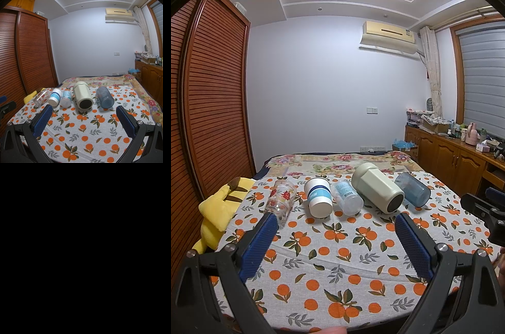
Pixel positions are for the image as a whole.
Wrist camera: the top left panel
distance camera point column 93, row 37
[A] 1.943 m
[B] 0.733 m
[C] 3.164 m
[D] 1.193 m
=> A
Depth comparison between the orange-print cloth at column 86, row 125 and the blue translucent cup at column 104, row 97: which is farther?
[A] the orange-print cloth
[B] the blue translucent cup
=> B
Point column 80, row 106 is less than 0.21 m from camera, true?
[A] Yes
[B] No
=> B
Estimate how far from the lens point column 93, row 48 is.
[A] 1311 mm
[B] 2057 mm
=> B
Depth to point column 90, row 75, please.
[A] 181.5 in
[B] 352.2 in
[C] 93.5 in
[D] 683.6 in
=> C
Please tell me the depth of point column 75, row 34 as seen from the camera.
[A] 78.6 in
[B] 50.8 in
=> A
